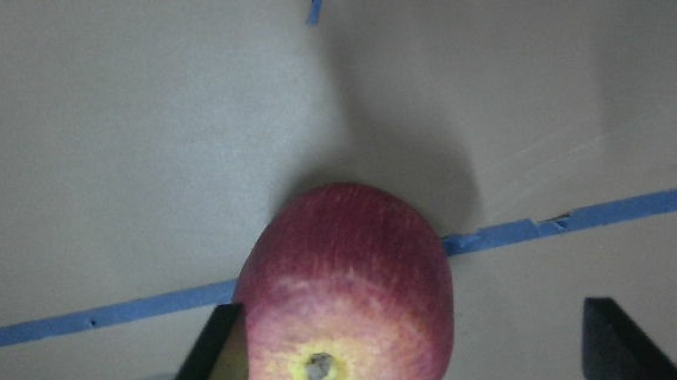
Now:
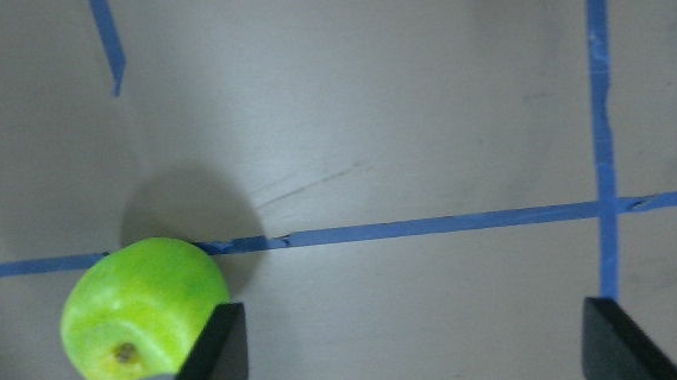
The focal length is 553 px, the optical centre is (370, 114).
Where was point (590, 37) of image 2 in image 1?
out of view
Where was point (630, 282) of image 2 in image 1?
out of view
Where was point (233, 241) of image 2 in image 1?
[481, 232]
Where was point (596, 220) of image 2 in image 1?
out of view
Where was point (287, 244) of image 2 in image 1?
[564, 227]
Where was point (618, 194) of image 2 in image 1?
out of view
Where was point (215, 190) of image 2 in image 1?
[460, 157]
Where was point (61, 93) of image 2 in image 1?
[227, 29]
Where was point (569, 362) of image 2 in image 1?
out of view
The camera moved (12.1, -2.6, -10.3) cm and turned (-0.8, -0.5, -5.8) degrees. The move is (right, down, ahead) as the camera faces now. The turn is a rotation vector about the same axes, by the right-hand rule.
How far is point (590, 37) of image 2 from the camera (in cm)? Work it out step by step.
Match in image 1: out of view, so can't triangulate
Depth by eye ≈ 26.6 cm
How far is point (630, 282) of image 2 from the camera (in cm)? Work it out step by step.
Match in image 1: out of view, so can't triangulate
Depth by eye ≈ 31.1 cm
